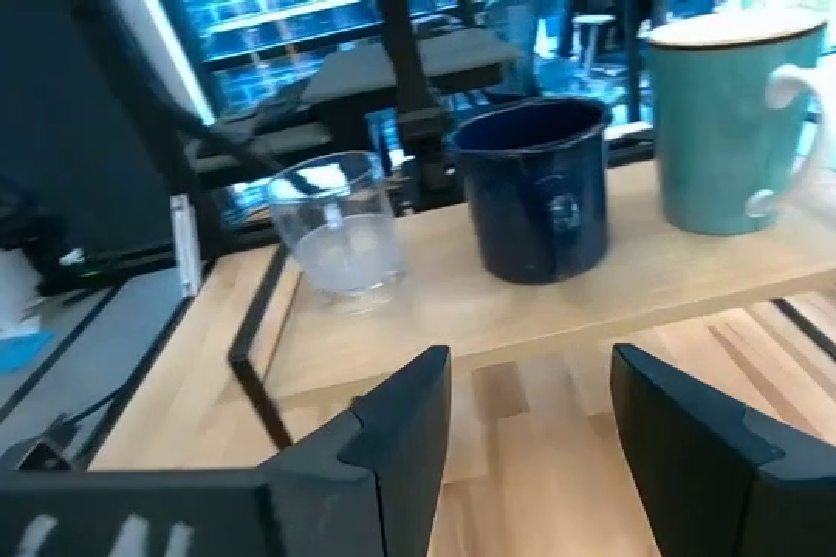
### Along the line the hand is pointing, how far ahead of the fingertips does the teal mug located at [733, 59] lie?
~18.5 centimeters

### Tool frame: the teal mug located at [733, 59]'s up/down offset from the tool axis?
up by 7.2 centimeters

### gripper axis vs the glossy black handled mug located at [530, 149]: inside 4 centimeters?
yep

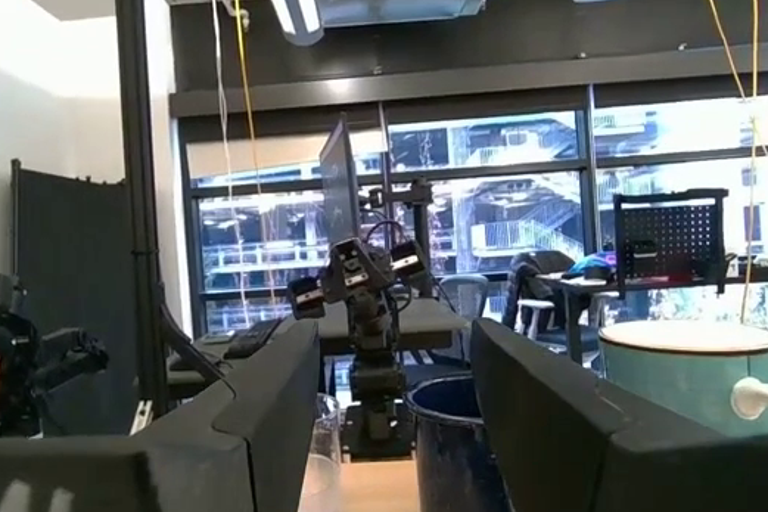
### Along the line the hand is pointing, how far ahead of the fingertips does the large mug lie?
~12.2 centimeters

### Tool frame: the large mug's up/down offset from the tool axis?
down by 9.0 centimeters

